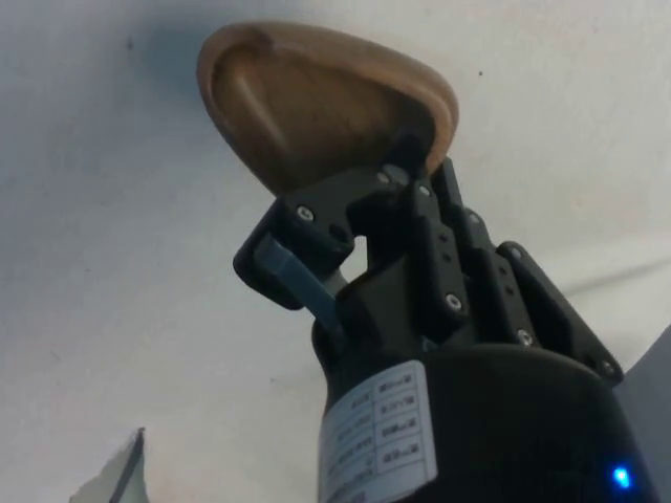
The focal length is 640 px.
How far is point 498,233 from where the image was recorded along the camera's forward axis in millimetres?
432

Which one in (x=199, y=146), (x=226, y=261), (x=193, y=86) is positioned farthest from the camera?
(x=226, y=261)

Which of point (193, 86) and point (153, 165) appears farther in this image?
point (153, 165)

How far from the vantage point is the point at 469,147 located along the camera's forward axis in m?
0.37

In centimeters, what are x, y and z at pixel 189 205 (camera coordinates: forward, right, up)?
(34.7, -8.1, 3.1)

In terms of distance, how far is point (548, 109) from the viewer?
367mm

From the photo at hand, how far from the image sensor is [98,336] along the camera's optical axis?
40.1 cm

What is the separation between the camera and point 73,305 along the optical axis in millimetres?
377

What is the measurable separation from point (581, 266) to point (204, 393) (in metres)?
0.30

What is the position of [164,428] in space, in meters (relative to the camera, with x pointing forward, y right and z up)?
(0.488, -0.132, -0.125)

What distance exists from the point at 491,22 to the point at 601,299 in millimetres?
286

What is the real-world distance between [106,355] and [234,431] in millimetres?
144

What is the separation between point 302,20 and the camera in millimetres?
291

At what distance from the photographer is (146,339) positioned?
0.41m

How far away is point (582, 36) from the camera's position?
33.8 centimetres

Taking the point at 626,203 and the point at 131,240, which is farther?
the point at 626,203

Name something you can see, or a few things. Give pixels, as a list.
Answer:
- cup (315, 99)

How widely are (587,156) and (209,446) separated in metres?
0.36
